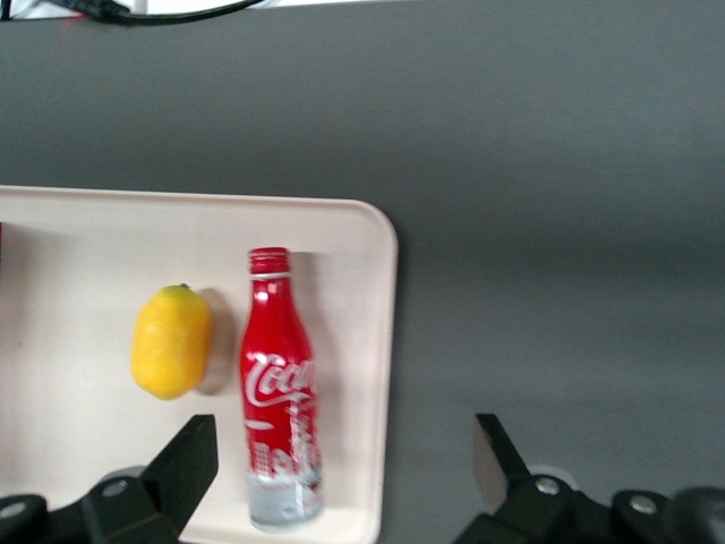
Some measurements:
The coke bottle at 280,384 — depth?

approx. 11.4 inches

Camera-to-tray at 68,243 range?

approx. 14.0 inches

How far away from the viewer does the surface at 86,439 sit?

approx. 13.9 inches

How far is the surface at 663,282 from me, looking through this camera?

approx. 12.0 inches

